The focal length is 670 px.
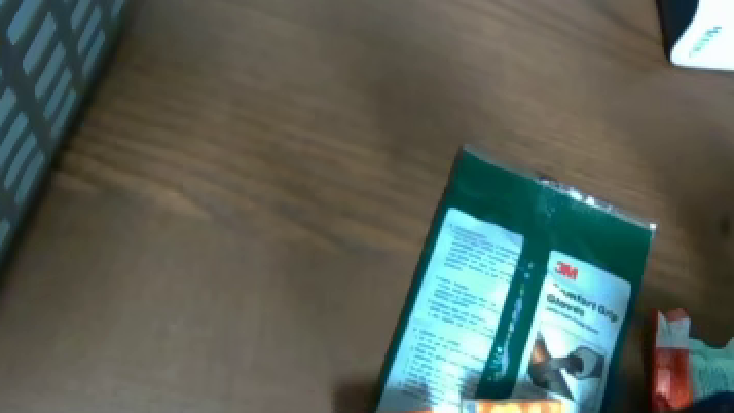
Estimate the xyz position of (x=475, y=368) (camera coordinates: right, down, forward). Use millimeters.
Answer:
(64, 94, 380)

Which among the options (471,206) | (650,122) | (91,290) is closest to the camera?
(91,290)

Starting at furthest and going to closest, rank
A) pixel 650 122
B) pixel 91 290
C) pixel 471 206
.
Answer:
pixel 650 122, pixel 471 206, pixel 91 290

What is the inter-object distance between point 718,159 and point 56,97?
1.388 feet

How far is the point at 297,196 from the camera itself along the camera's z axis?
0.41 meters

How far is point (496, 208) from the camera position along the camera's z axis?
1.377 feet

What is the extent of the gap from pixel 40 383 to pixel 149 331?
0.185 ft

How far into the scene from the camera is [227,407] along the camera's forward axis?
366 mm

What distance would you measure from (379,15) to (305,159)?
118 millimetres

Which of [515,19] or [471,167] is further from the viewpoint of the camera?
[515,19]

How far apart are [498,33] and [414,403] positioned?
0.26 metres

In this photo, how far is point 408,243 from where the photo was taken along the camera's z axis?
40.9 cm

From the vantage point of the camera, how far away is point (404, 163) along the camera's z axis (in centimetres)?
42.6

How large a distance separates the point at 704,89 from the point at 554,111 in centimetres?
12.9

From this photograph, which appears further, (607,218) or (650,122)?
(650,122)

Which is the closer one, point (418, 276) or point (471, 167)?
point (418, 276)

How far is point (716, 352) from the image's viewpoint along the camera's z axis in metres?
0.39

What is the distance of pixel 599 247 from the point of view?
41.9 cm

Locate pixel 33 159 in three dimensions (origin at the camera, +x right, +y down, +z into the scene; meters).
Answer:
(-0.160, -0.023, 0.349)

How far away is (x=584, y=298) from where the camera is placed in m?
0.40

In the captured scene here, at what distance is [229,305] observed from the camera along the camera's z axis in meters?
0.38

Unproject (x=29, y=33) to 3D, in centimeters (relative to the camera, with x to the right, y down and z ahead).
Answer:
(-13.4, -6.9, 29.0)

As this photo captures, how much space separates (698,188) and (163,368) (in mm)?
368
